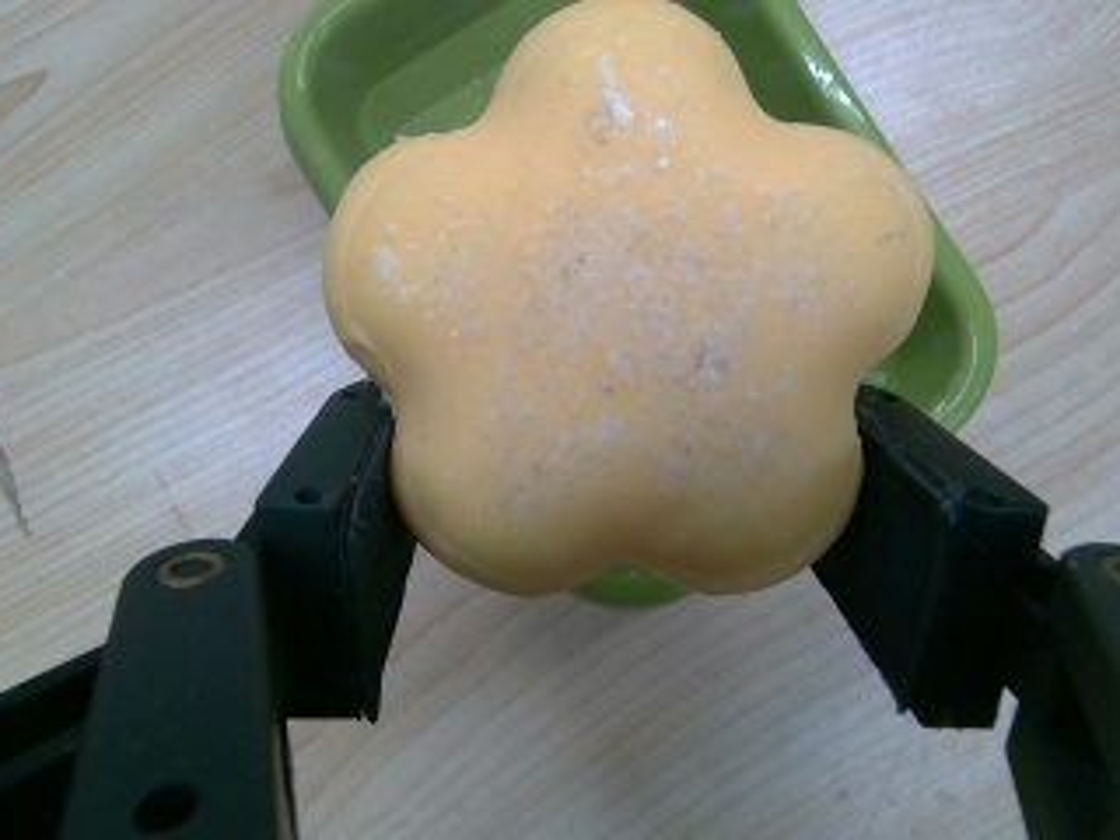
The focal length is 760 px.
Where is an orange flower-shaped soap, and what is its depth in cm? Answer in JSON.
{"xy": [631, 260], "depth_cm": 7.6}
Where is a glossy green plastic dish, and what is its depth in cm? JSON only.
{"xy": [390, 68], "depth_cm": 16.0}
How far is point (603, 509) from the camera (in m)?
0.08
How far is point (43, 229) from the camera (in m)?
0.18
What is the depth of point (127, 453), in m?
0.18
